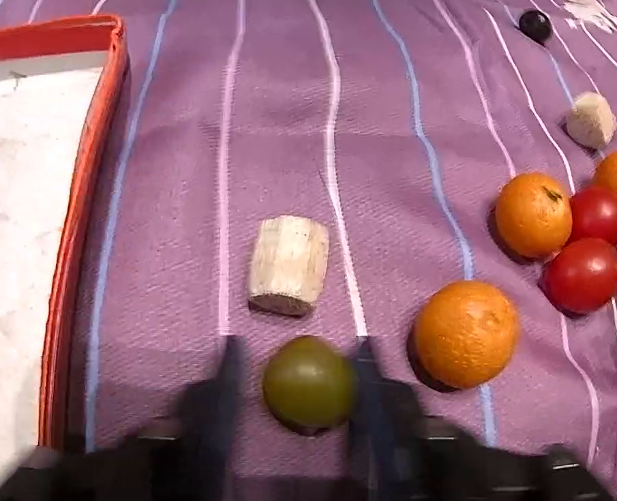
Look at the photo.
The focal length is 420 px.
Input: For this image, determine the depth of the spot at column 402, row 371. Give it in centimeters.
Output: 13.1 centimeters
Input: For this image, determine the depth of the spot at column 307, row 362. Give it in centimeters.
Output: 11.0 centimeters
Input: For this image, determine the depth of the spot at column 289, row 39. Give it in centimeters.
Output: 19.5 centimeters
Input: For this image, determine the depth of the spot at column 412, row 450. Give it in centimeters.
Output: 7.4 centimeters
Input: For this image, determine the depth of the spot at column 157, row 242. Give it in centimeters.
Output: 13.9 centimeters
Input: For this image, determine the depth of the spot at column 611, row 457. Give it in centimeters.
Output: 11.7 centimeters
